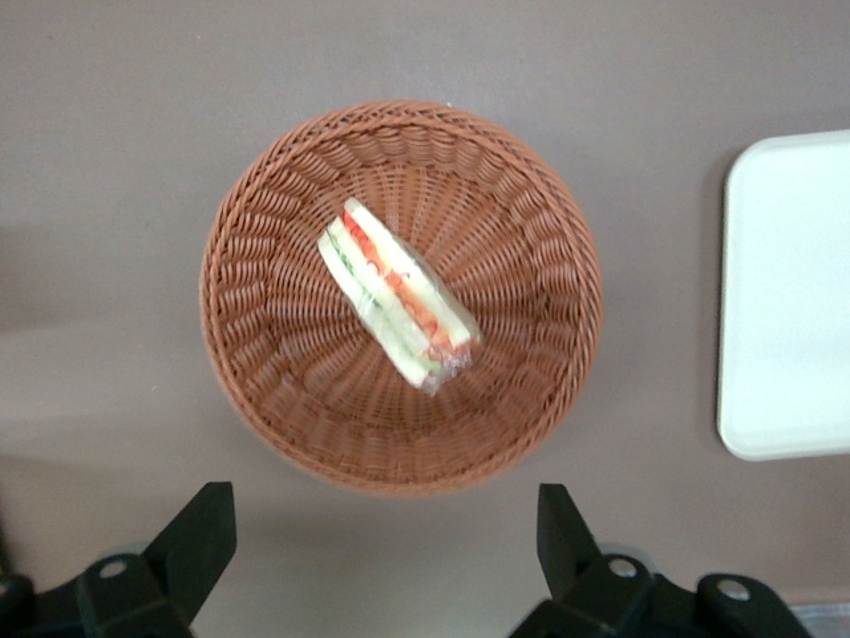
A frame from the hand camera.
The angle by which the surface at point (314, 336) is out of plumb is 83°.
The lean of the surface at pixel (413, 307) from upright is 47°.
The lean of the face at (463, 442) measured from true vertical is 35°.
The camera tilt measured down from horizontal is 78°.
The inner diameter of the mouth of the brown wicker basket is 27 cm.
